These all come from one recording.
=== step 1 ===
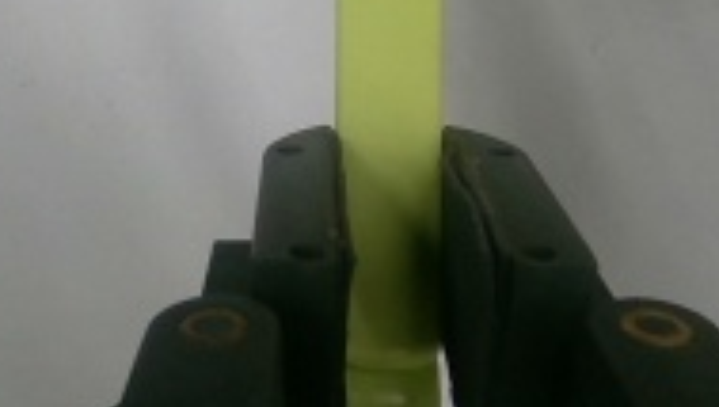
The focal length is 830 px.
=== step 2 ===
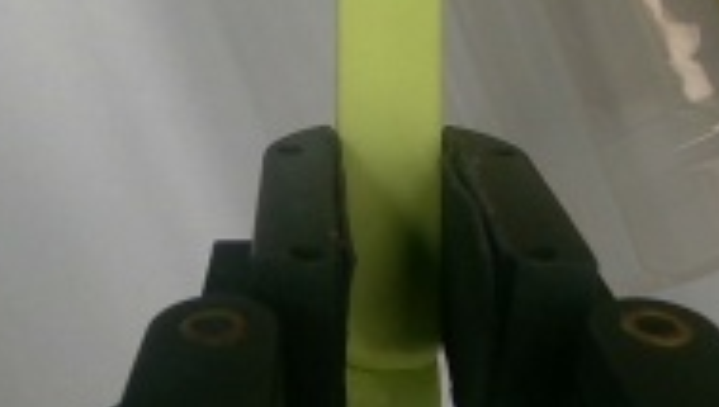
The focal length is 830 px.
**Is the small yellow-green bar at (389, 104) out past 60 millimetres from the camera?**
Yes.

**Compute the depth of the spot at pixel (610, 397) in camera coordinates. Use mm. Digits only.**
67

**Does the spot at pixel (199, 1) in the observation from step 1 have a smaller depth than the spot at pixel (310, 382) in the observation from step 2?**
No.

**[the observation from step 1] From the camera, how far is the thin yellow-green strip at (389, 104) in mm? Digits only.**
89

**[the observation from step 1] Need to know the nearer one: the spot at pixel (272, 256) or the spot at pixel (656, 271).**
spot at pixel (272, 256)

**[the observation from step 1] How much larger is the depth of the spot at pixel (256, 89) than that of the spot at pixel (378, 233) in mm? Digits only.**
97

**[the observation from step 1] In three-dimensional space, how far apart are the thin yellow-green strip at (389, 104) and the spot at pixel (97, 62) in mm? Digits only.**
121

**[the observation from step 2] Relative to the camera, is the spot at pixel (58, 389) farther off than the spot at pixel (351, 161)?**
Yes.

